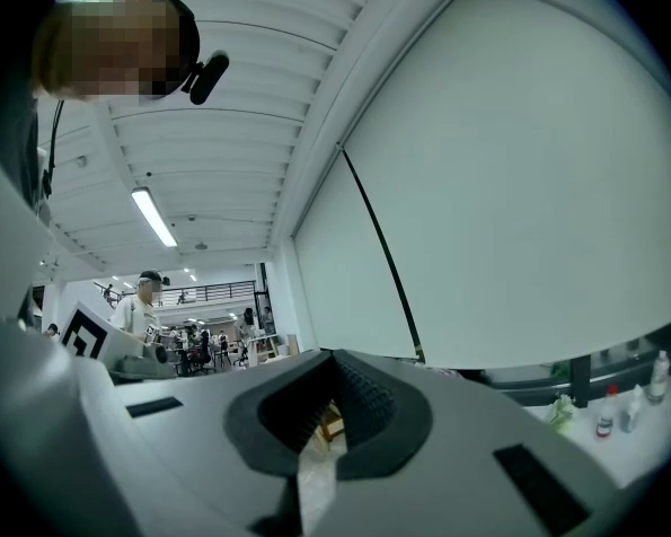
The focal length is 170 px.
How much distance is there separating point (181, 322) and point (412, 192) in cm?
692.0

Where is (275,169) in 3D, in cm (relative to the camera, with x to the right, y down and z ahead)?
(-75.3, -124.9, 190.9)

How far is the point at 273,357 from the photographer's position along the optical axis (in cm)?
323.5

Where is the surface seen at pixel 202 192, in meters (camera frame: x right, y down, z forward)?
(-1.746, -1.002, 1.786)

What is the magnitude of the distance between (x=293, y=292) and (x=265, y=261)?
153.0 cm

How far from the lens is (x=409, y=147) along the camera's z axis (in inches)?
33.48

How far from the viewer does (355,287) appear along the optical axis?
58.56 inches

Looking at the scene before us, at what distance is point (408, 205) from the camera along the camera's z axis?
937 millimetres

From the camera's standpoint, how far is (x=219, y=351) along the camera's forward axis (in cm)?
455.7

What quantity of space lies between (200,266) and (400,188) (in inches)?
155.71

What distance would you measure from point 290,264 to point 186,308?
15.525ft

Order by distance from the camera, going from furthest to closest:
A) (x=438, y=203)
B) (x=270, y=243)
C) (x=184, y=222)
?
(x=270, y=243) > (x=184, y=222) > (x=438, y=203)

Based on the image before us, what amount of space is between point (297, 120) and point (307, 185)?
0.743 m

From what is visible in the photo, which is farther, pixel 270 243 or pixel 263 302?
pixel 263 302

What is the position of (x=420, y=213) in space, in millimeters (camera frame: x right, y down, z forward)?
(477, -308, 880)

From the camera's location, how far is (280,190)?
227.1 centimetres

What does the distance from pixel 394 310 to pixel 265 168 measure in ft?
6.932

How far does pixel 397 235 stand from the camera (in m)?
1.039

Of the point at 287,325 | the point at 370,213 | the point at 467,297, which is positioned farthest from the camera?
the point at 287,325

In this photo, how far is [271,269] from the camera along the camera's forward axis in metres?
3.934

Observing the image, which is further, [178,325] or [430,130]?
[178,325]

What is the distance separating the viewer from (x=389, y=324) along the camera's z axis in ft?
3.808

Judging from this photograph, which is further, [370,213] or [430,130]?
[370,213]
